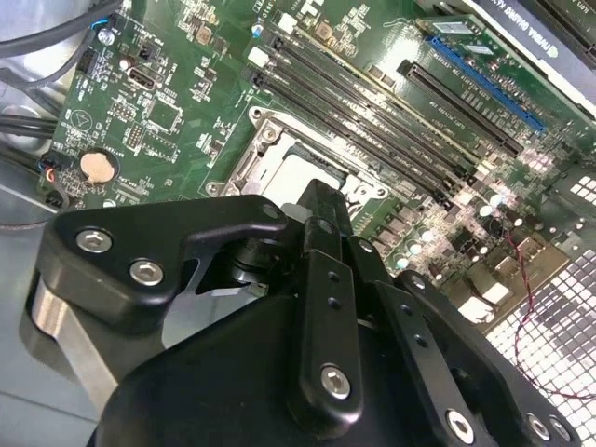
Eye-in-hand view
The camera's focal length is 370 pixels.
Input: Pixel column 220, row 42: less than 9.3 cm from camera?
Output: Nope
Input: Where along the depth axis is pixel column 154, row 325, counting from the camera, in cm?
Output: About 7.1 cm from the camera.
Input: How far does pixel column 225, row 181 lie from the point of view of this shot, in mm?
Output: I'd estimate 238 mm.
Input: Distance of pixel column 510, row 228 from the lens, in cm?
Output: Somewhere near 26.1 cm.
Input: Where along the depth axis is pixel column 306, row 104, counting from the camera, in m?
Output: The camera is 0.214 m from pixel column 306, row 104.
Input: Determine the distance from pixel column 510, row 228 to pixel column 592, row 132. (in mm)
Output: Estimated: 111 mm.
